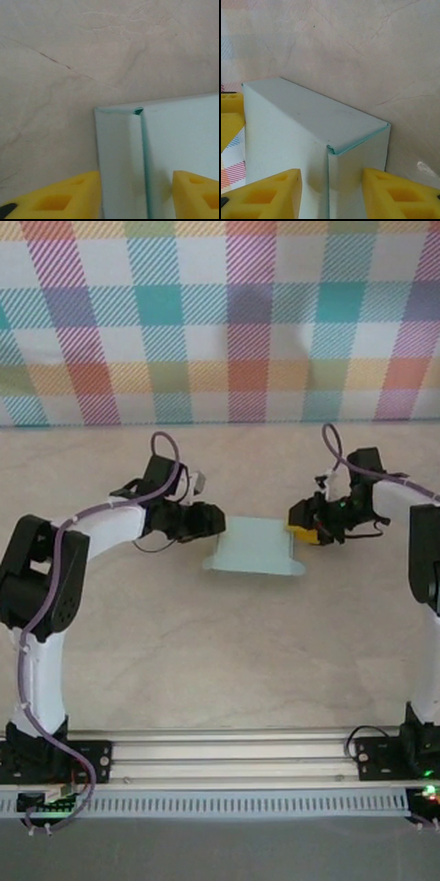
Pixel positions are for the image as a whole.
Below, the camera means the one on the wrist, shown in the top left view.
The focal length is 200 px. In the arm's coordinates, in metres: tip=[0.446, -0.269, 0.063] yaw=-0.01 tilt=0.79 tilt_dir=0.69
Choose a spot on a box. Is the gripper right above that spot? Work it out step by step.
Box: pixel (215, 135)
Where the gripper would land: (136, 181)
Gap right in the picture ≈ 0.057 m
Gap up in the picture ≈ 0.017 m
Picture right, in the arm's axes = (cos(yaw), sin(yaw)) = (cos(-0.01), sin(-0.01)) = (1.000, -0.010)
Picture up, in the arm's axes = (-sin(yaw), cos(yaw)) = (0.010, 1.000)
Move = gap right · picture right + gap up · picture up = 0.057 · (1.000, -0.010) + 0.017 · (0.010, 1.000) = (0.057, 0.016) m
Target = tip + move = (0.446, -0.269) + (0.057, 0.016) = (0.503, -0.253) m
Length of the move = √(0.057² + 0.016²) = 0.059 m
Lined up (within 0.02 m)? 0.059 ≥ 0.02, so no
